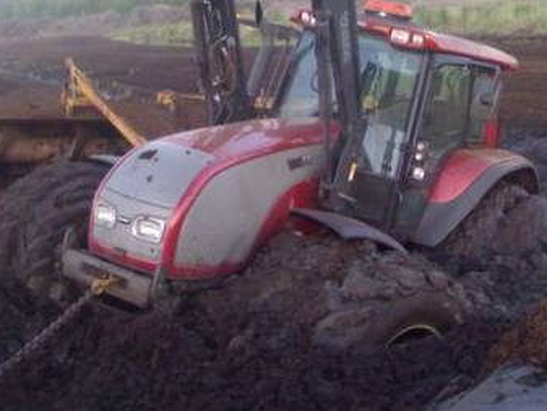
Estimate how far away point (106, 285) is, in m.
5.605
